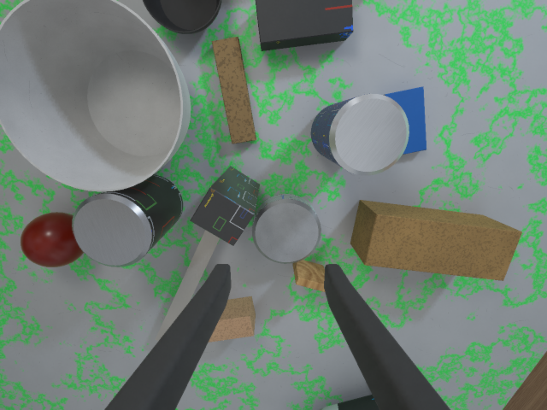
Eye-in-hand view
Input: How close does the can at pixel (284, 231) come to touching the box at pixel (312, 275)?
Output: ~8 millimetres
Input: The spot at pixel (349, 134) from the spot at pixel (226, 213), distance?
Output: ~122 millimetres
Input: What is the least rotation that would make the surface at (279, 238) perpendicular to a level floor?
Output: ~90°
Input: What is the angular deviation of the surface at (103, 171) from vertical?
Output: ~12°
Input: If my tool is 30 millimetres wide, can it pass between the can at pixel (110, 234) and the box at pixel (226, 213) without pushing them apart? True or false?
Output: True
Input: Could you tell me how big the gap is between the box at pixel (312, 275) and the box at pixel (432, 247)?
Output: ~48 millimetres
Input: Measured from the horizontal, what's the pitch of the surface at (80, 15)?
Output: ~80°
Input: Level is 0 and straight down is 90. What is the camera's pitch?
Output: ~74°
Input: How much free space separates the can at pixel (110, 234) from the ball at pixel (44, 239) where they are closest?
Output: ~47 millimetres
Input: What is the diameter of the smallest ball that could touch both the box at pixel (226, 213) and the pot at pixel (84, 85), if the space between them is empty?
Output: ~46 millimetres
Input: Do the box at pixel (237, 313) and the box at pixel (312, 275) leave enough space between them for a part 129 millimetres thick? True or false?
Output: False
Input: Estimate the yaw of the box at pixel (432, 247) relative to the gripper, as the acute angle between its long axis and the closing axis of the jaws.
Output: ~8°
